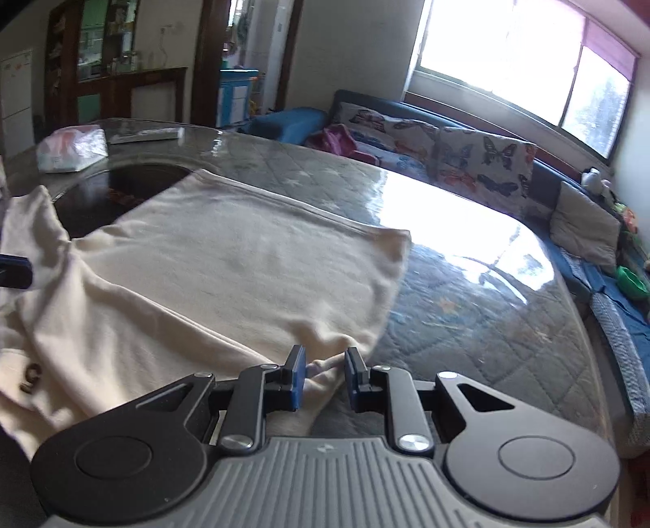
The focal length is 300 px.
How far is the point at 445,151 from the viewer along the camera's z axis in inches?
60.20

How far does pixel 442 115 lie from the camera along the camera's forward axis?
1831mm

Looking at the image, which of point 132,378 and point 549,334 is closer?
point 132,378

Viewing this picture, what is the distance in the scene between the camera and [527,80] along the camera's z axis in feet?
5.607

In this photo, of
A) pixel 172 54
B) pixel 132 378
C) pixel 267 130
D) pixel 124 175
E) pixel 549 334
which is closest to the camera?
pixel 132 378

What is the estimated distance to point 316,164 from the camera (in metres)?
0.479

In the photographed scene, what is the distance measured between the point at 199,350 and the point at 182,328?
0.063ft

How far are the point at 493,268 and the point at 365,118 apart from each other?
155.4 cm

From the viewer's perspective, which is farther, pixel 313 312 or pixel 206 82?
pixel 206 82

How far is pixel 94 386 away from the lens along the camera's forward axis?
0.126m

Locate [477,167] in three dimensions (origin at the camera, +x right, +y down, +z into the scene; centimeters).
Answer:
(87.3, -65.5, 149.2)

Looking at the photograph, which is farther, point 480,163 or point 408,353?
point 480,163

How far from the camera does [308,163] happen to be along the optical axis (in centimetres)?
47.6

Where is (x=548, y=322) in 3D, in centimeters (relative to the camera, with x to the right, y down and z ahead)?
(25.2, 4.7, 27.1)

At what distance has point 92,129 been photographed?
1.152ft

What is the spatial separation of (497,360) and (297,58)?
2.144 m

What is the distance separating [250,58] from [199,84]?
2049mm

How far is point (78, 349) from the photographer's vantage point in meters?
0.144

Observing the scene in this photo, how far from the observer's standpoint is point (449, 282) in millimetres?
290

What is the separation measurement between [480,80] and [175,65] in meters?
2.580

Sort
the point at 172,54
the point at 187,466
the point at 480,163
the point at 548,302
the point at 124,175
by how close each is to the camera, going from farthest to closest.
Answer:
the point at 172,54 > the point at 480,163 > the point at 124,175 > the point at 548,302 > the point at 187,466

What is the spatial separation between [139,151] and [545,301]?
26.70 inches

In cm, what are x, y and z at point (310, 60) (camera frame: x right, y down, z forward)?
(-9.8, -147.5, 162.4)
